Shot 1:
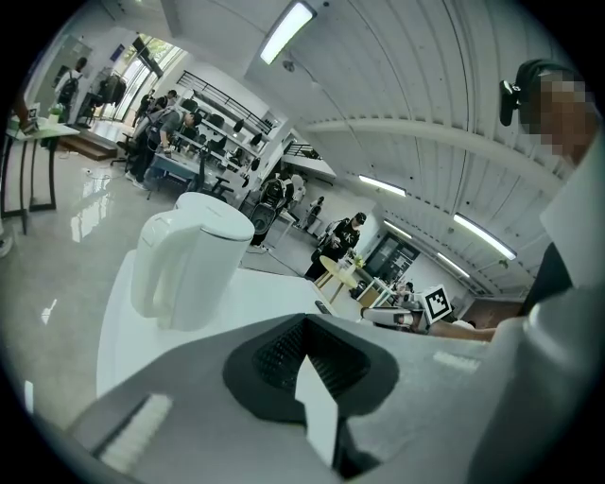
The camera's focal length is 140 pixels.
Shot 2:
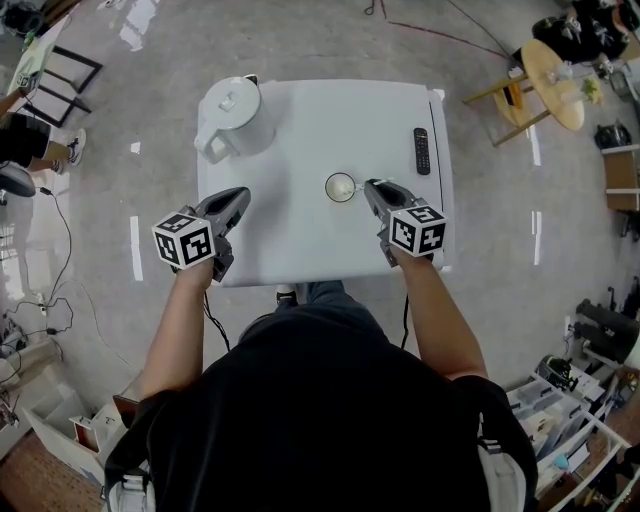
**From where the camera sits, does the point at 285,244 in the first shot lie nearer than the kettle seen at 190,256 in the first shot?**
no

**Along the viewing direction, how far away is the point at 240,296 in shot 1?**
15.9 inches

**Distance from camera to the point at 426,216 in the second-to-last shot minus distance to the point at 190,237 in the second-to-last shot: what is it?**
109.2 inches

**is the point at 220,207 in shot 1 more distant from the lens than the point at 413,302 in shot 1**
no

